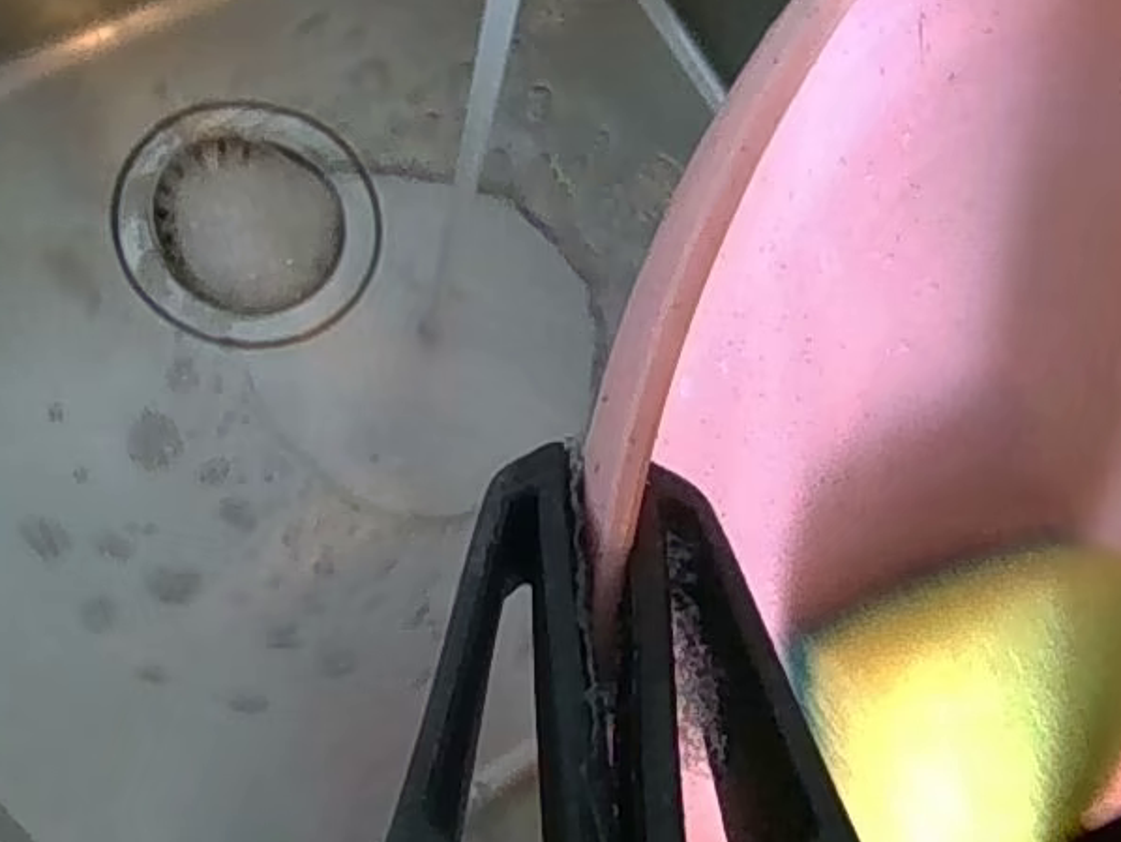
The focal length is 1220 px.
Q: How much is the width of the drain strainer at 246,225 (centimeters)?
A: Roughly 12 cm.
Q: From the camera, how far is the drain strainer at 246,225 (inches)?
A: Roughly 21 in.
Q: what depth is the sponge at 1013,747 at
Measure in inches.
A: Roughly 7 in.
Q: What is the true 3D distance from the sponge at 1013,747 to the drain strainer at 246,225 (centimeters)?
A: Roughly 44 cm.
